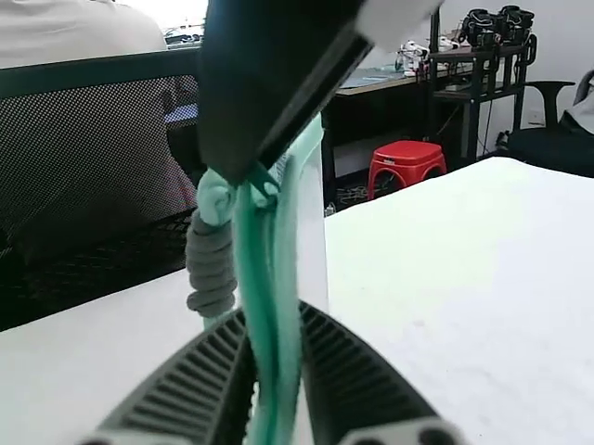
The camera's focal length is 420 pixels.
**Question:** What's the distance from my viewpoint to the spot at x=461, y=157? Answer in m.
**Answer:** 2.21 metres.

**Question:** For this photo, is the spot at x=354, y=298 or the spot at x=277, y=218 closer to the camera?
**Answer:** The spot at x=277, y=218.

**Question:** distance from camera to the spot at x=329, y=150? Answer in m.
**Answer:** 2.22 metres.

